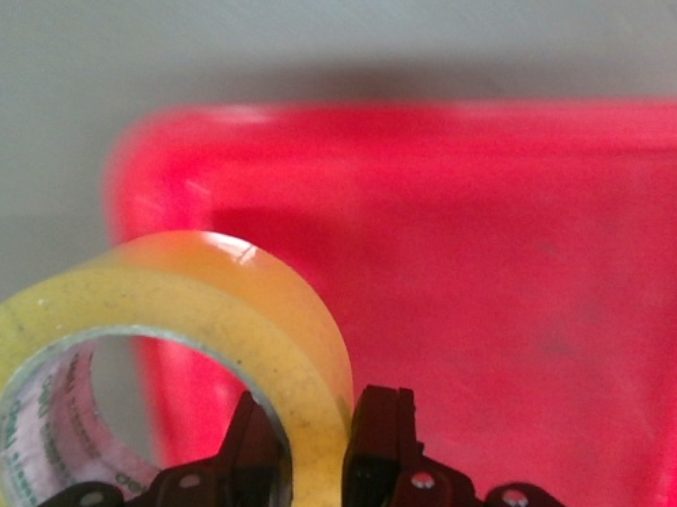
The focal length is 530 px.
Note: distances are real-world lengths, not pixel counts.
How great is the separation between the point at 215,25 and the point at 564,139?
13.4cm

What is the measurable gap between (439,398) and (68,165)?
0.19m

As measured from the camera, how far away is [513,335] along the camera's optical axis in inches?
9.13

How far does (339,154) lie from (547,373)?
138mm

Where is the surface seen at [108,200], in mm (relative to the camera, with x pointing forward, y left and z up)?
(223, 96, 22)

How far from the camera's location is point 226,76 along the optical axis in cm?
20.1

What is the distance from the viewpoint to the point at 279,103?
7.98 inches

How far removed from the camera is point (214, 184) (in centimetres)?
21.4

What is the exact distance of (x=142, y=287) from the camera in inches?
4.65

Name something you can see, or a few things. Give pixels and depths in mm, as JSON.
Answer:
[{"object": "tape", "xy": [211, 295], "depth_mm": 118}]

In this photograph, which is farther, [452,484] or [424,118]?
[424,118]

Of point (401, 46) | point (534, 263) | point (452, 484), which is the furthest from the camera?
point (534, 263)

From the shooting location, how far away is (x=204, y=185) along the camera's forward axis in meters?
0.21

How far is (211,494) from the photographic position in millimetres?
98

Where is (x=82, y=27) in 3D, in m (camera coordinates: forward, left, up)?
(0.198, 0.096, 0.085)

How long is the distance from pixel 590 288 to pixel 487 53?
108 mm

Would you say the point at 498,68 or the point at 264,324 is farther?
the point at 498,68

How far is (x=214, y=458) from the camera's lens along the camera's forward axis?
0.378ft
